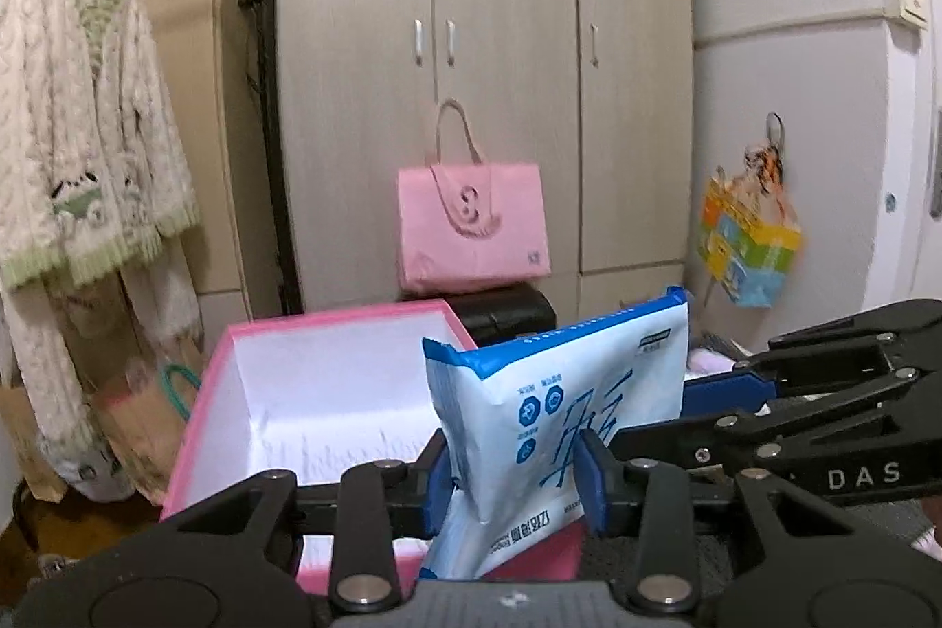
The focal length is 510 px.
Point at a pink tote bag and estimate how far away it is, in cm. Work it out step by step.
Location: (471, 223)
Edge pixels: (398, 198), (541, 192)
Size in pixels = √((541 − 398)² + (198 − 192)²) = 143 px
Physical size ≈ 31.0 cm
Distance from the camera = focal length × physical size ÷ size in pixels = 510 × 31.0 ÷ 143 = 110.6 cm
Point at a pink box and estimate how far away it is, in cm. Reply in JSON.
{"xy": [319, 394], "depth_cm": 45.0}
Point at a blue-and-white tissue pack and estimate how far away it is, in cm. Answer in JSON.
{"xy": [513, 403], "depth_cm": 13.0}
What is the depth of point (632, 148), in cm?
123.7
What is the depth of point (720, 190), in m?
1.073
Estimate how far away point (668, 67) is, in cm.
118.0
